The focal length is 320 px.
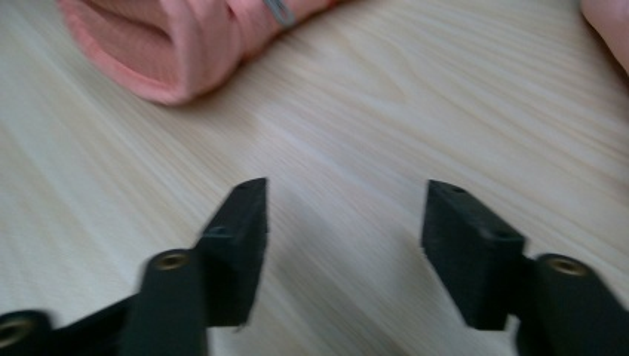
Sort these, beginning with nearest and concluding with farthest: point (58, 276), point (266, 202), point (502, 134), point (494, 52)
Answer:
point (266, 202) < point (58, 276) < point (502, 134) < point (494, 52)

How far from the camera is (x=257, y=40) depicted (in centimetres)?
14.7

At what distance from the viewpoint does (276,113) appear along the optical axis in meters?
0.146

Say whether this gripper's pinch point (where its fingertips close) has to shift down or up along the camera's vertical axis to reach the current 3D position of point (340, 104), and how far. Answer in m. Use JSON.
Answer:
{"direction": "up", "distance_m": 0.040}

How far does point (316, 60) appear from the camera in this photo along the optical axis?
162mm

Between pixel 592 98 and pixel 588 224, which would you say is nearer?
pixel 588 224

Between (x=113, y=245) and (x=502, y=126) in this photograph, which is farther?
(x=502, y=126)

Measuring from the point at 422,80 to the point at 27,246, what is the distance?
6.97 inches

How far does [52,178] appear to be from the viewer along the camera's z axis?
0.134m

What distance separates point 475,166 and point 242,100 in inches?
4.15

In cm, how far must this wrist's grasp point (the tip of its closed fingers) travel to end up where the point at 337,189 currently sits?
1.4

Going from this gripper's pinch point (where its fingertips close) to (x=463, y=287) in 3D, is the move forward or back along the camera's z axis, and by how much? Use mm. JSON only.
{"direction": "back", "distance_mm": 40}

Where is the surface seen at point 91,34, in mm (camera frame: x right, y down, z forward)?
(-104, -67, 149)

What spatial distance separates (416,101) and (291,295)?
0.328 feet

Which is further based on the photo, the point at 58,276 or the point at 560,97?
the point at 560,97

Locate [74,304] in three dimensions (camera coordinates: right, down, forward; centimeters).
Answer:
(-8.1, 4.3, 10.8)

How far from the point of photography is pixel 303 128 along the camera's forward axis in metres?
0.141

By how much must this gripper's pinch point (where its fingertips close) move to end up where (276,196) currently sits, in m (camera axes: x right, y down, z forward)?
(-0.023, 0.001, 0.013)

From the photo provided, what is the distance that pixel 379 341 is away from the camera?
3.91 inches

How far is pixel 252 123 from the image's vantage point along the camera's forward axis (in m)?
0.143

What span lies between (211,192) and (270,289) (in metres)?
0.045

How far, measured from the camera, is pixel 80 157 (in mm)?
138

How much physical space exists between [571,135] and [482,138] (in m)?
0.037

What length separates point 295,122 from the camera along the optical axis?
143 mm

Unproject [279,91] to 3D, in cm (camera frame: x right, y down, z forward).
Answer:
(-1.6, -4.1, 15.2)

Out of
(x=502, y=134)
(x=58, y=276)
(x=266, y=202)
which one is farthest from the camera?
(x=502, y=134)

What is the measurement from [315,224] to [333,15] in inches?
4.86
